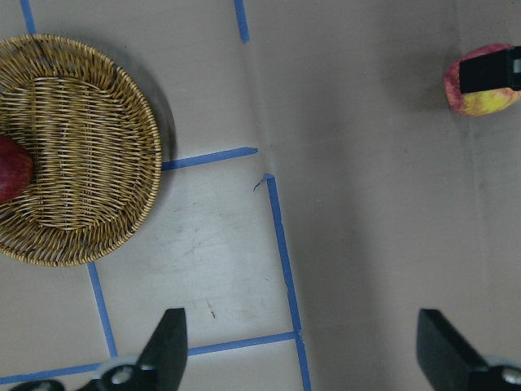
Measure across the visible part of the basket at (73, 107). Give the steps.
Physical size ~ 23.9 cm
Edges: (80, 42), (80, 263)
Size in pixels = 263 - 42 = 221 px
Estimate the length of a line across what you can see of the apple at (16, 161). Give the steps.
Physical size ~ 5.9 cm
Edges: (16, 142), (16, 196)
Size in pixels = 196 - 142 = 54 px
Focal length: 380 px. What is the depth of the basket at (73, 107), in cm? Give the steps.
Distance from the camera = focal length * physical size / size in pixels = 380 * 23.9 / 221 = 41.1 cm
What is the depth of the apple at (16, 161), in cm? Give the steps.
Distance from the camera = focal length * physical size / size in pixels = 380 * 5.9 / 54 = 41.5 cm
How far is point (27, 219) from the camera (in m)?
0.450
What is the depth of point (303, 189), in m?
0.449
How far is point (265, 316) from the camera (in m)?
0.471
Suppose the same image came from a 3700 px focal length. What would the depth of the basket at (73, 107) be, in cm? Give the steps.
Distance from the camera = focal length * physical size / size in pixels = 3700 * 23.9 / 221 = 400.1 cm
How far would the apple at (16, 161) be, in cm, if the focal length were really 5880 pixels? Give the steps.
Distance from the camera = focal length * physical size / size in pixels = 5880 * 5.9 / 54 = 642.4 cm
